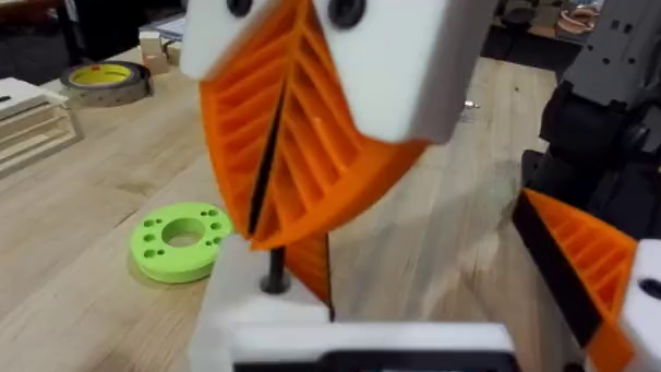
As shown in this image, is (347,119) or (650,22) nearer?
(347,119)

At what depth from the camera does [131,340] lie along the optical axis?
0.294 meters

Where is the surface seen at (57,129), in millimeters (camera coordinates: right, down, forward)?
(-331, -69, 479)

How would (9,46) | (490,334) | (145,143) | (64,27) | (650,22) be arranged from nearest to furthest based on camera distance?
1. (490,334)
2. (650,22)
3. (145,143)
4. (64,27)
5. (9,46)

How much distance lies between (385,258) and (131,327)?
0.224 metres

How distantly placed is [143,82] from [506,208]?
525 mm

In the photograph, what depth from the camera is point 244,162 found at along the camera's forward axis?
0.503 ft

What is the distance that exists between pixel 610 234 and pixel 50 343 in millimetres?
350

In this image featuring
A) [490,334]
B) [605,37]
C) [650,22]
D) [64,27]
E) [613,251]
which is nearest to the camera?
[490,334]

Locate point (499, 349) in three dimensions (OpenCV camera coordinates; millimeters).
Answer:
(33, 32, 78)

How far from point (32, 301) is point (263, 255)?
0.896ft

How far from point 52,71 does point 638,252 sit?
310.1cm

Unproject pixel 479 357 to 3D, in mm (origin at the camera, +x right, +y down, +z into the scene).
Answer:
(29, 33, 77)

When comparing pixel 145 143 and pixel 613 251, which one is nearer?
pixel 613 251

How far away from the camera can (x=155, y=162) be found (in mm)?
471

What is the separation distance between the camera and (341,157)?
0.410 ft

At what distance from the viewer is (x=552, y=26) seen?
1.594m

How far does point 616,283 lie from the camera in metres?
0.146

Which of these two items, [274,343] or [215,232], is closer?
[274,343]

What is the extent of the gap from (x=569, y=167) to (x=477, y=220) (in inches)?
4.25

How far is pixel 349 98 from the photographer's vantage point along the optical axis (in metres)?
0.112

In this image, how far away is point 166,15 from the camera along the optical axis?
233.1 cm

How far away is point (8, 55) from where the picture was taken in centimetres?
265.1
